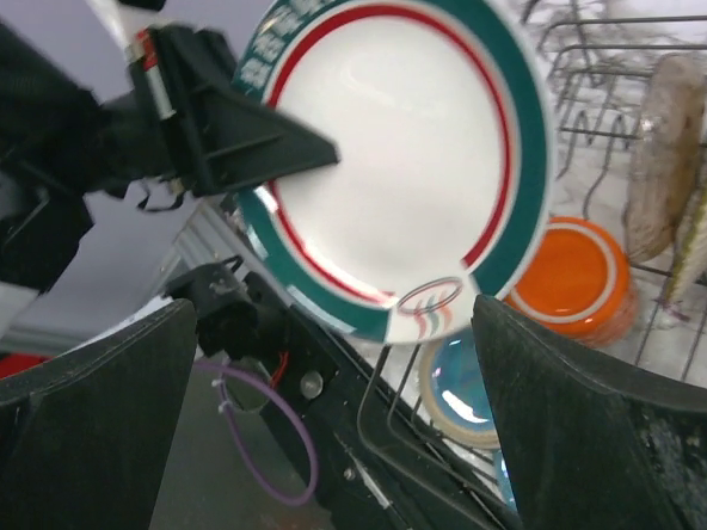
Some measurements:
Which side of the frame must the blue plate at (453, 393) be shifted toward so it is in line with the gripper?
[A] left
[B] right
A
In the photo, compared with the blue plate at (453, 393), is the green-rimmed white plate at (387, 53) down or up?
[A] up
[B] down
A
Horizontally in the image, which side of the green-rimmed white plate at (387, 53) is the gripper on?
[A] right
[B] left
B
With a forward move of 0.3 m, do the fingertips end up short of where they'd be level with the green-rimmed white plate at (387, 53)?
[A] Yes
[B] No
B
